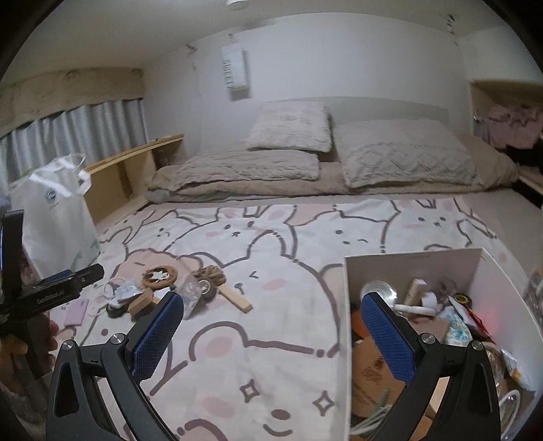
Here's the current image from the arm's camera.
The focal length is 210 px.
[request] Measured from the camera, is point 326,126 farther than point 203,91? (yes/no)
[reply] No.
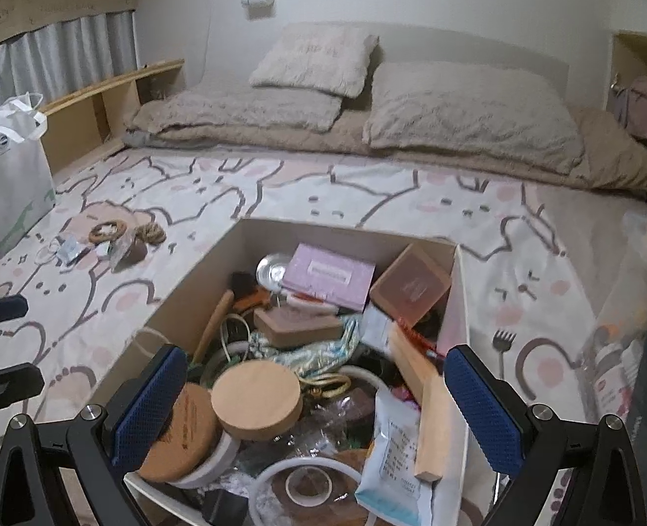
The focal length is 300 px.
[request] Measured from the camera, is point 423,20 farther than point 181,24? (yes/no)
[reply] No.
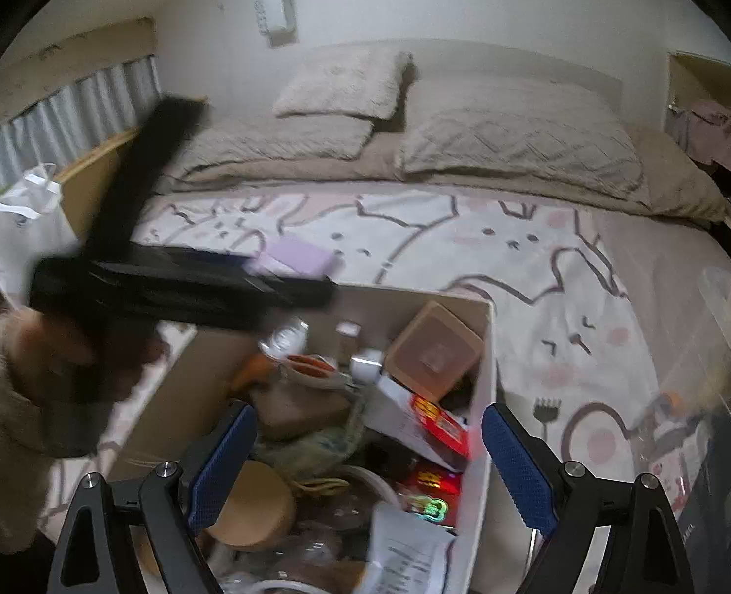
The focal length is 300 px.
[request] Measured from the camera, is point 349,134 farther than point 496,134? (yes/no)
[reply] Yes.
